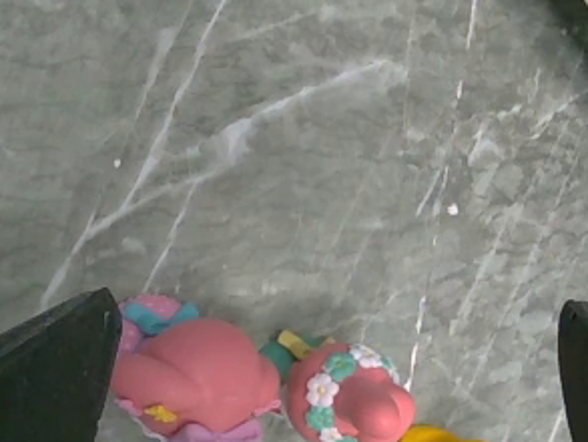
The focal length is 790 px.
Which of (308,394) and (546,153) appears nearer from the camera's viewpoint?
(308,394)

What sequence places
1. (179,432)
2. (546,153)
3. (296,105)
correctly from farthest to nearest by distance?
1. (546,153)
2. (296,105)
3. (179,432)

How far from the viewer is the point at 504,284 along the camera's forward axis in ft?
1.298

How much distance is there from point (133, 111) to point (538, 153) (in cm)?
22.0

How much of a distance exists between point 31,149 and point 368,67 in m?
0.144

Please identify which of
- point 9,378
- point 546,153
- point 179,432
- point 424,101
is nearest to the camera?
point 9,378

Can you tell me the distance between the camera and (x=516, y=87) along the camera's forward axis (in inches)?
15.29

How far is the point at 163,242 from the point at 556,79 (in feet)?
0.767

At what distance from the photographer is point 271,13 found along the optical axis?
0.307 metres

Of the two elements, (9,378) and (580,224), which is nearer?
(9,378)

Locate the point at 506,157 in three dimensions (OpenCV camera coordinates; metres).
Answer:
(0.107, -0.032, 0.388)

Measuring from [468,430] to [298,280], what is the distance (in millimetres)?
135

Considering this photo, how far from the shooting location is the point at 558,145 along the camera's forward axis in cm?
41.1

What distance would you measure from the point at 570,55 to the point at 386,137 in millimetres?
137

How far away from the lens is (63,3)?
0.863 feet

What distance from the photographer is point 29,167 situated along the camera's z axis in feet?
0.859

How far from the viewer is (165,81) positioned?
0.285 meters

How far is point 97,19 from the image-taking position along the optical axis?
270mm

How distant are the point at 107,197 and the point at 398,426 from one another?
12.8 centimetres

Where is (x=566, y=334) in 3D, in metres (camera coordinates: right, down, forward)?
(0.049, 0.020, 0.138)

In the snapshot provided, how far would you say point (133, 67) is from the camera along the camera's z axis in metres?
0.278

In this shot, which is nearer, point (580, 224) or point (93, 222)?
point (93, 222)

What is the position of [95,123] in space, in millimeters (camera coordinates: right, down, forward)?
(-67, -33, 273)
